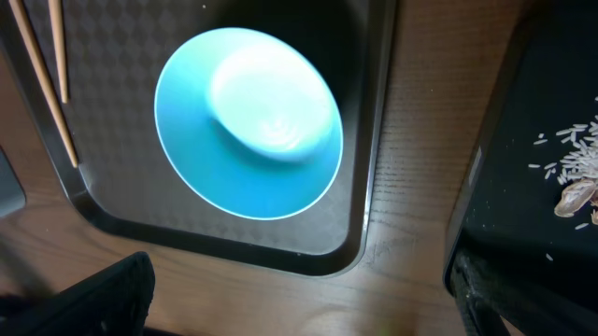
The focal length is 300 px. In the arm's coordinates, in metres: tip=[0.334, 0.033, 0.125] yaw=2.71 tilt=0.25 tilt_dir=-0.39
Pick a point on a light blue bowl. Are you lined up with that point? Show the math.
Light blue bowl: pixel (258, 187)
Where the gripper would land: (335, 162)
Offset right in the picture ≈ -0.058 m
Offset up in the picture ≈ -0.038 m
Picture right, in the arm's axes = (cos(yaw), sin(yaw)) = (cos(2.71), sin(2.71)) = (-0.908, 0.418)
Picture up, in the arm's axes = (-sin(yaw), cos(yaw)) = (-0.418, -0.908)
Move = offset right × picture right + offset up × picture up = -0.058 × (-0.908, 0.418) + (-0.038) × (-0.418, -0.908) = (0.069, 0.010) m
Goal = tip + move = (0.334, 0.033) + (0.069, 0.010) = (0.403, 0.043) m
Length of the move = √(0.069² + 0.010²) = 0.070 m
Lined up (within 0.02 m)? 0.070 ≥ 0.02, so no
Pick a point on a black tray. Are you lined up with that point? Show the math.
Black tray: pixel (127, 191)
Where the gripper would land: (335, 162)
Offset right in the picture ≈ -0.209 m
Offset up in the picture ≈ -0.077 m
Picture right, in the arm's axes = (cos(yaw), sin(yaw)) = (cos(2.71), sin(2.71)) = (-0.908, 0.418)
Picture up, in the arm's axes = (-sin(yaw), cos(yaw)) = (-0.418, -0.908)
Move = offset right × picture right + offset up × picture up = -0.209 × (-0.908, 0.418) + (-0.077) × (-0.418, -0.908) = (0.222, -0.017) m
Goal = tip + move = (0.334, 0.033) + (0.222, -0.017) = (0.556, 0.016) m
Length of the move = √(0.222² + (-0.017)²) = 0.223 m
Lined up (within 0.02 m)? 0.223 ≥ 0.02, so no
